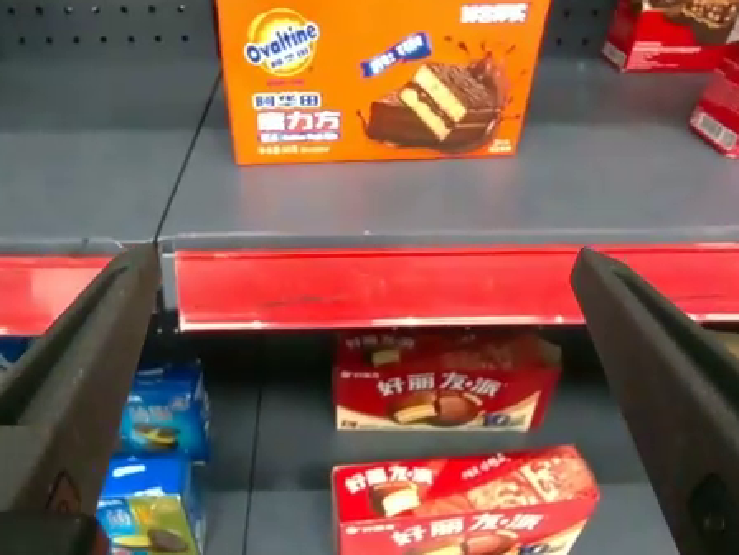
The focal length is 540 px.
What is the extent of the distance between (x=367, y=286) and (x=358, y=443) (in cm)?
45.6

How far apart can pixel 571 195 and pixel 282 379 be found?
0.52 m

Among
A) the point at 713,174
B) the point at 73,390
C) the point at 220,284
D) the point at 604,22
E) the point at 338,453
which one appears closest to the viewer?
the point at 73,390

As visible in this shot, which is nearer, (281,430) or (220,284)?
(220,284)

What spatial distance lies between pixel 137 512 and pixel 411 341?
0.35 metres

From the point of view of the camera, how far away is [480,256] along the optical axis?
0.29 metres

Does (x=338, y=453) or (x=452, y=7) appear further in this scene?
(x=338, y=453)

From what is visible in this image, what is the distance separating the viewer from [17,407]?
7.7 cm

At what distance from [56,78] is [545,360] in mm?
598

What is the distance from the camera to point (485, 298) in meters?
0.30

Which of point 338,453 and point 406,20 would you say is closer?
point 406,20

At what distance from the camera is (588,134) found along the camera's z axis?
0.41 m

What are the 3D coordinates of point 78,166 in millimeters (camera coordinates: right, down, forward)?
(-185, -71, 328)

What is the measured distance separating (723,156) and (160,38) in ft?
1.53

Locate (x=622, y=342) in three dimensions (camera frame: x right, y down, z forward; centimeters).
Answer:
(4.9, 1.3, 10.8)

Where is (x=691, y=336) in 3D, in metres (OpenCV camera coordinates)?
(0.057, 0.010, 0.099)

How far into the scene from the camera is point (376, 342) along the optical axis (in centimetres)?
65.8

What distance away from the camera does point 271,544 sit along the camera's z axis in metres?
0.59

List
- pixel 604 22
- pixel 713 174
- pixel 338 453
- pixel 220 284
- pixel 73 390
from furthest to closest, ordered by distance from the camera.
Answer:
pixel 338 453 → pixel 604 22 → pixel 713 174 → pixel 220 284 → pixel 73 390

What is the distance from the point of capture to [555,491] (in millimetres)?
513

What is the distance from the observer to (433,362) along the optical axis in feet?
2.13

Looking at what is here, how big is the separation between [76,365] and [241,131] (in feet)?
0.86

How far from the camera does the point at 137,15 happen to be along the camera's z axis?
46.9cm
